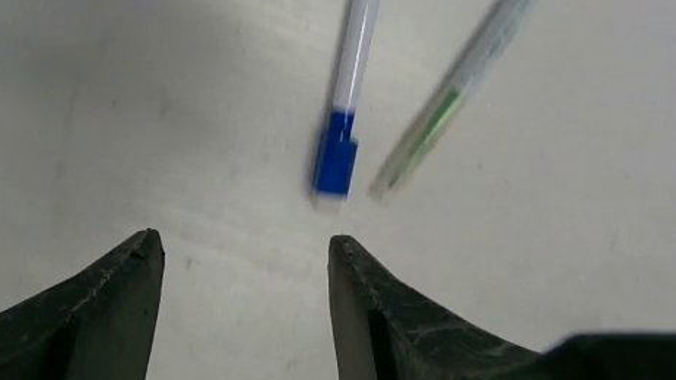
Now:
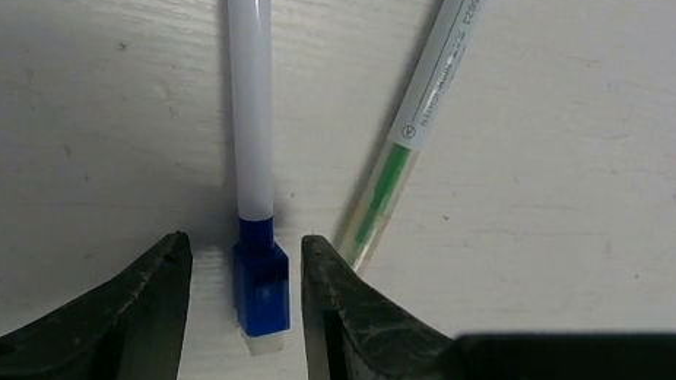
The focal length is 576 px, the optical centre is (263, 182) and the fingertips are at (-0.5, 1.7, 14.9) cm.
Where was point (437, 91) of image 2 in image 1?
[486, 56]
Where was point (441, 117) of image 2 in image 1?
[488, 78]
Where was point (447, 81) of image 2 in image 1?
[496, 52]
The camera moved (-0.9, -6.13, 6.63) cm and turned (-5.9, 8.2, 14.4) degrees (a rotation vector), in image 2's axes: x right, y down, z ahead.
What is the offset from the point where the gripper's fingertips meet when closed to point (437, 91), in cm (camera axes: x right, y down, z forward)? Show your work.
Same point in image 1: (486, 56)
Lens distortion: small
Corrected for the turn = (486, 56) rotated by (5.9, -8.2, -14.4) degrees = (357, -42)
Parallax in y = -42 − 91 = -133 px
Pixels from centre = -42 − 182 = -224 px
Depth = (focal length × move down − pixels from centre × move ahead) ÷ parallax = (576 × (-6.13) − (-224) × 6.63) ÷ (-133) = (-3530.88 − (-1485.12)) ÷ (-133) = -2045.76 ÷ (-133) = 15.4 cm
Right of the camera = (x − centre x) × depth ÷ focal length = (437 − 263) × 15.4 ÷ 576 = 4.7 cm
Down from the camera = (y − centre y) × depth ÷ focal length = (91 − 182) × 15.4 ÷ 576 = -2.4 cm
Offset = (right, down, depth) − fingertips = (4.7, -2.4, 15.4) − (-0.5, 1.7, 14.9) = (5.2, -4.1, 0.5) cm
Is that point where the fingertips would close? no
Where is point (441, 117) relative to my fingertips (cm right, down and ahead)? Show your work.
Same point in image 1: (488, 78)
Lens distortion: small
Corrected for the turn = (488, 78) rotated by (5.9, -8.2, -14.4) degrees = (364, -21)
Parallax in y = -21 − 117 = -138 px
Pixels from centre = -21 − 182 = -203 px
Depth = (focal length × move down − pixels from centre × move ahead) ÷ parallax = (576 × (-6.13) − (-203) × 6.63) ÷ (-138) = (-3530.88 − (-1345.89)) ÷ (-138) = -2184.99 ÷ (-138) = 15.8 cm
Right of the camera = (x − centre x) × depth ÷ focal length = (441 − 263) × 15.8 ÷ 576 = 4.9 cm
Down from the camera = (y − centre y) × depth ÷ focal length = (117 − 182) × 15.8 ÷ 576 = -1.8 cm
Offset = (right, down, depth) − fingertips = (4.9, -1.8, 15.8) − (-0.5, 1.7, 14.9) = (5.4, -3.5, 0.9) cm
Is that point where the fingertips would close? no
